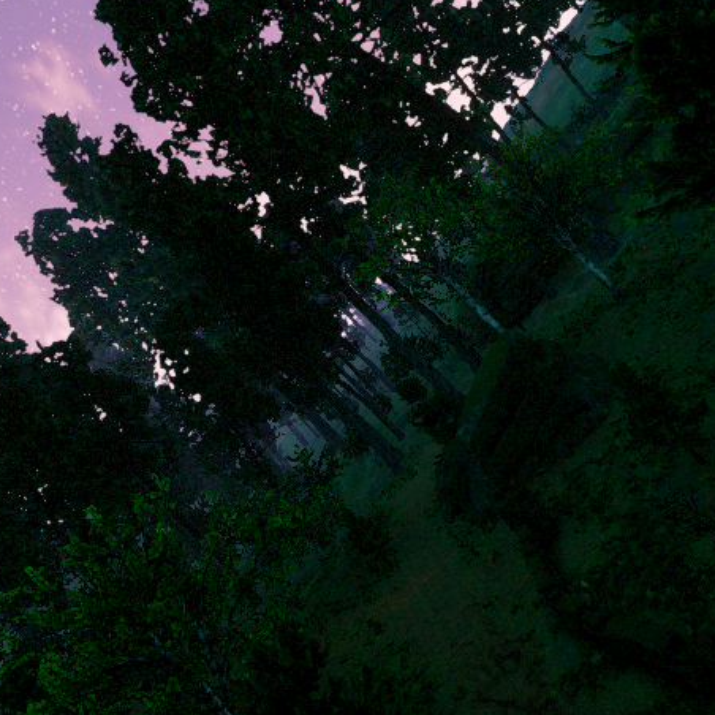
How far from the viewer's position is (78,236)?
76465 mm

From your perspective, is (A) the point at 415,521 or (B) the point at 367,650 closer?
(B) the point at 367,650

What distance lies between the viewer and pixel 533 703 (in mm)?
12297

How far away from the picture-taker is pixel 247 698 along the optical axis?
6.63 metres

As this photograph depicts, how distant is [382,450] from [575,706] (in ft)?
90.2

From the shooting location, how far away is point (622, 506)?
1602cm

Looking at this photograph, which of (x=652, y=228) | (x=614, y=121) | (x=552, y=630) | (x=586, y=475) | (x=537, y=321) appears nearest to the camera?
(x=552, y=630)

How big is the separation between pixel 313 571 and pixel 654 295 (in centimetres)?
2751

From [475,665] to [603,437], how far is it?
10.3m

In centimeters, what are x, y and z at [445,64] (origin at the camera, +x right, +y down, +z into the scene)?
(954, -3237, 5703)

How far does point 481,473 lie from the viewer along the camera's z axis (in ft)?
74.2

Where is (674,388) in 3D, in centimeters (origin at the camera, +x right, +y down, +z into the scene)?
(1179, 118, 1959)

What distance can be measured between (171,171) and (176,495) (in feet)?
133

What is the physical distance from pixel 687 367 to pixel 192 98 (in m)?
33.6

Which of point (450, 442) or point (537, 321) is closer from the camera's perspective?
point (450, 442)

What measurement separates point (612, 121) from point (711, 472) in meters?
45.9

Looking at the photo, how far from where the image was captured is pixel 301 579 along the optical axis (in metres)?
37.2

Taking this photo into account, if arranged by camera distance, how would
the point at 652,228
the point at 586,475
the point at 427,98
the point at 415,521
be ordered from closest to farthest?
the point at 586,475, the point at 415,521, the point at 652,228, the point at 427,98

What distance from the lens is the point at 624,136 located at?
46878mm

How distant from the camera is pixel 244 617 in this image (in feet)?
135

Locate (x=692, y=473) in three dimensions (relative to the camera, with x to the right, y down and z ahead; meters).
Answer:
(9.43, 3.31, 14.85)

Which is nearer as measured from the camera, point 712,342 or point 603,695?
point 603,695

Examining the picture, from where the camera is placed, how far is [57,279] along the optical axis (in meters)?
74.2
